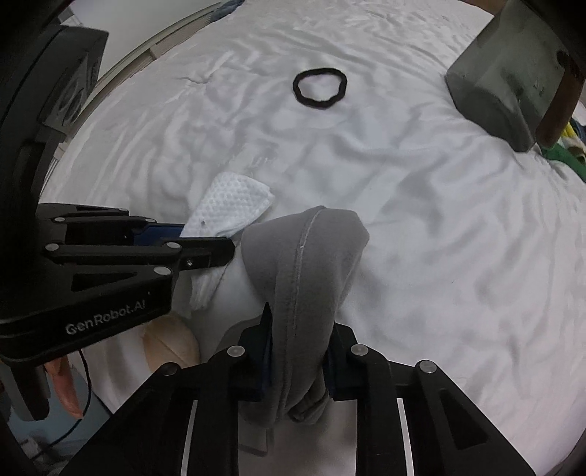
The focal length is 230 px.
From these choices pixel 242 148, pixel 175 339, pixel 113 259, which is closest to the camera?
pixel 113 259

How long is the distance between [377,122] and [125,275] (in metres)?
0.180

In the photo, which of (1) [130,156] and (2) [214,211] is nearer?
(2) [214,211]

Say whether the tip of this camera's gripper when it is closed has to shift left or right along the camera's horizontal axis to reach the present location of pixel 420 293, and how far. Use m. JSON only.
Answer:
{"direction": "right", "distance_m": 0.060}

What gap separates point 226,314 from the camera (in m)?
0.116

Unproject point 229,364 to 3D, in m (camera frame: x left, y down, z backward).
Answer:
(0.023, 0.040, -0.066)

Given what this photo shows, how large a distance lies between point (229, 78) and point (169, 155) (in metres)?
0.135

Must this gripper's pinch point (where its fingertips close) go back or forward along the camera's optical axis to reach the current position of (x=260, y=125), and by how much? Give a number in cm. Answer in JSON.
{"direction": "forward", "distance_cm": 3.1}

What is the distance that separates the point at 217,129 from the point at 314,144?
0.307ft

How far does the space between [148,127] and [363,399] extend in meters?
0.326

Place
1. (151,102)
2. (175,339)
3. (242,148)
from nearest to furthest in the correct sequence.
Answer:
1. (175,339)
2. (242,148)
3. (151,102)

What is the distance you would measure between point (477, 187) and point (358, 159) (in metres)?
0.086

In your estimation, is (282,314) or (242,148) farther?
(242,148)

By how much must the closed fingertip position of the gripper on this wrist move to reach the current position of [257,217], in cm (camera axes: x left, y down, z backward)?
(2.4, -5.4, -0.4)

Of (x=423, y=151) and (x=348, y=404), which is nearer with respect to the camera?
(x=348, y=404)

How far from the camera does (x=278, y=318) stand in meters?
0.082

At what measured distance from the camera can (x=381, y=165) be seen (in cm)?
12.7

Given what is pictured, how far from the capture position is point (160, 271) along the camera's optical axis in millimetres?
82

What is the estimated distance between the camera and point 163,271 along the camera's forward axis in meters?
0.083

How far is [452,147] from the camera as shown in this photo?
0.408ft

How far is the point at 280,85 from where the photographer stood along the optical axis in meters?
0.181

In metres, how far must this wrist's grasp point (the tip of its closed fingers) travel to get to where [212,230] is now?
0.070

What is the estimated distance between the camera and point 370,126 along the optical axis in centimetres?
14.1

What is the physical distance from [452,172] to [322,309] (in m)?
0.123

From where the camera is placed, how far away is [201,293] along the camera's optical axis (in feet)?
0.379

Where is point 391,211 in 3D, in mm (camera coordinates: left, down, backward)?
(-52, -19, -115)

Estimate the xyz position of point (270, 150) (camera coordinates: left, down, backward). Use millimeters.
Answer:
(19, -67, -147)
